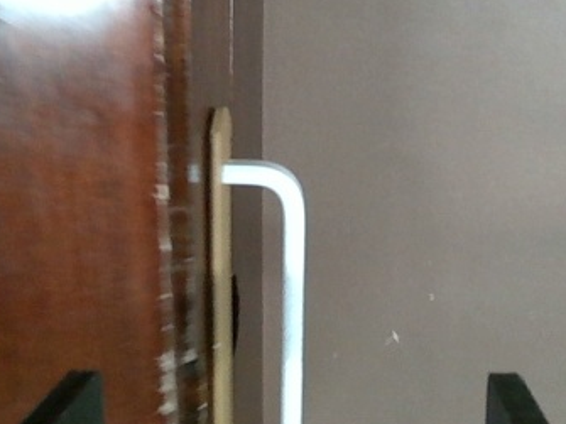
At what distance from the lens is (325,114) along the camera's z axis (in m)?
0.392

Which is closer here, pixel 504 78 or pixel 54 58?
pixel 54 58

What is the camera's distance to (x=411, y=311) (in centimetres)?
41.9

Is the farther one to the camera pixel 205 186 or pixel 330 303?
pixel 330 303

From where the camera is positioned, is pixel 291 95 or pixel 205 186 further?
pixel 291 95

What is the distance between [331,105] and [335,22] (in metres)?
0.049

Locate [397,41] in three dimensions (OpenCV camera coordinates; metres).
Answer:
(0.068, -0.101, 0.376)

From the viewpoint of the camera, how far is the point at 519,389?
0.141m

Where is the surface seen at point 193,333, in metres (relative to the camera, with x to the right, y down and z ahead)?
(-0.028, 0.039, 0.217)

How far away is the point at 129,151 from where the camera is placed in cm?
19.0

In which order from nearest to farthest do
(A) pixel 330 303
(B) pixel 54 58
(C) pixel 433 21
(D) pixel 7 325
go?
(B) pixel 54 58 < (D) pixel 7 325 < (C) pixel 433 21 < (A) pixel 330 303

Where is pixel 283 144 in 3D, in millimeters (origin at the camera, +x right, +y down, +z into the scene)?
(0, -42, 399)

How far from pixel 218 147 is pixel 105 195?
4.6 cm

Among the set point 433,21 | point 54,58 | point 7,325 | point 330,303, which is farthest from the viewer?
point 330,303

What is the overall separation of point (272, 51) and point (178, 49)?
20.4 cm

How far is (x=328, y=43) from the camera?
0.381 m

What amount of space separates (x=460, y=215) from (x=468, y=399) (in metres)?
0.125

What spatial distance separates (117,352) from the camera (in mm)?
207

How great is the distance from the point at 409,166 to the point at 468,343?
0.123 meters

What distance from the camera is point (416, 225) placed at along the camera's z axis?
40.4 cm

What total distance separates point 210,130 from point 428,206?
0.212 m

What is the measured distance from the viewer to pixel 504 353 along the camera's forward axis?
0.419 meters

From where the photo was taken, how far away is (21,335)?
0.686ft
